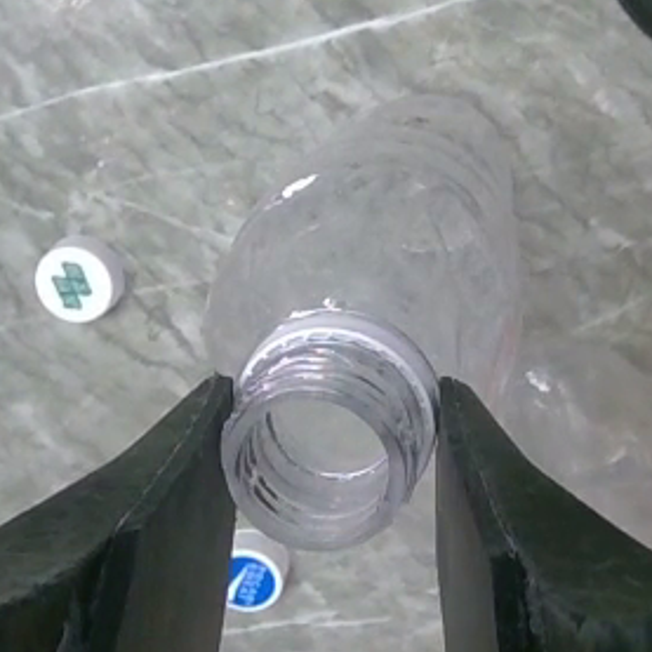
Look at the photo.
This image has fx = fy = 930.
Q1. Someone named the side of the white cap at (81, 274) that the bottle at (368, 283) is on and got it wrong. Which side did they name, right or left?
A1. left

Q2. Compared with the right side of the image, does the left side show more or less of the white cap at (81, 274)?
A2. more

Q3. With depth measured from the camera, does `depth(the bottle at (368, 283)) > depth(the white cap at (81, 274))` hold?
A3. no

